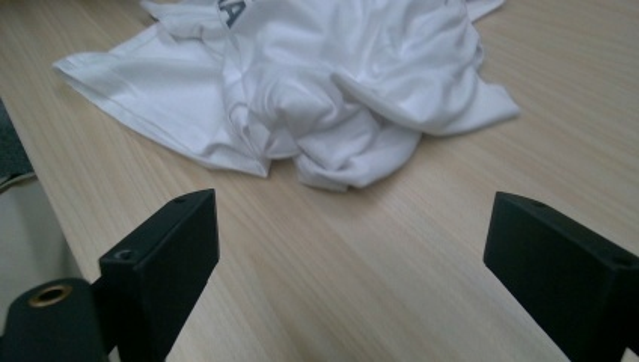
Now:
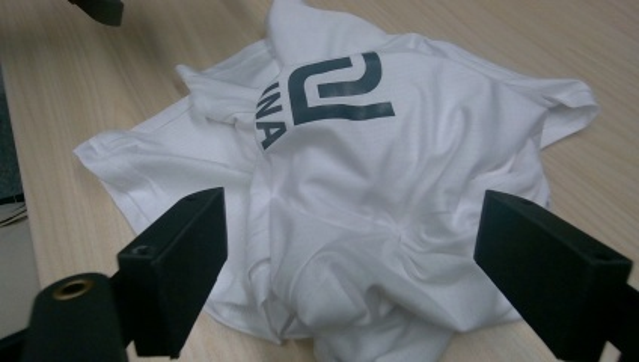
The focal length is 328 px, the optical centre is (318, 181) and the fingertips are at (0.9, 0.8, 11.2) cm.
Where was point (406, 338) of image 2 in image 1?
[375, 144]
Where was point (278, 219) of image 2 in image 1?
[249, 77]
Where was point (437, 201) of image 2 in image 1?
[382, 37]
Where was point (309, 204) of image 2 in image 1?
[275, 61]
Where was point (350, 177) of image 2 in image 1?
[306, 35]
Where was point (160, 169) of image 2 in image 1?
[137, 72]
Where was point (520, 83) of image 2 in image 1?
out of view
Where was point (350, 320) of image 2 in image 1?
[320, 111]
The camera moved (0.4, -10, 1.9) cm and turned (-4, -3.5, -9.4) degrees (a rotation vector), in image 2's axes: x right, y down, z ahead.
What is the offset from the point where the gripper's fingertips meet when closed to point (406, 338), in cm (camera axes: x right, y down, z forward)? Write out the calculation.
In image 1: (375, 144)
Lens distortion: small
Corrected for the turn = (375, 144) rotated by (4, 3.5, 9.4) degrees = (404, 132)
Parallax in y = 132 - 338 = -206 px
Pixels from centre = 132 - 181 = -49 px
Depth = (focal length × move down - pixels from centre × move ahead) / parallax = (328 × (-10) - (-49) × 1.9) / (-206) = (-3280 - (-93.1)) / (-206) = -3186.9 / (-206) = 15.5 cm
Right of the camera = (x - centre x) × depth / focal length = (406 - 318) × 15.5 / 328 = 4.2 cm
Down from the camera = (y - centre y) × depth / focal length = (338 - 181) × 15.5 / 328 = 7.4 cm
Offset = (right, down, depth) - fingertips = (4.2, 7.4, 15.5) - (0.9, 0.8, 11.2) = (3.3, 6.6, 4.3) cm
Between the fingers? no
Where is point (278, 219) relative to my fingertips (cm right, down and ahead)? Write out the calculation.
In image 1: (249, 77)
Lens distortion: small
Corrected for the turn = (249, 77) rotated by (4, 3.5, 9.4) degrees = (288, 44)
Parallax in y = 44 - 219 = -175 px
Pixels from centre = 44 - 181 = -137 px
Depth = (focal length × move down - pixels from centre × move ahead) / parallax = (328 × (-10) - (-137) × 1.9) / (-175) = (-3280 - (-260.3)) / (-175) = -3019.7 / (-175) = 17.3 cm
Right of the camera = (x - centre x) × depth / focal length = (278 - 318) × 17.3 / 328 = -2.1 cm
Down from the camera = (y - centre y) × depth / focal length = (219 - 181) × 17.3 / 328 = 2.0 cm
Offset = (right, down, depth) - fingertips = (-2.1, 2.0, 17.3) - (0.9, 0.8, 11.2) = (-3.0, 1.2, 6.1) cm
Between the fingers? no
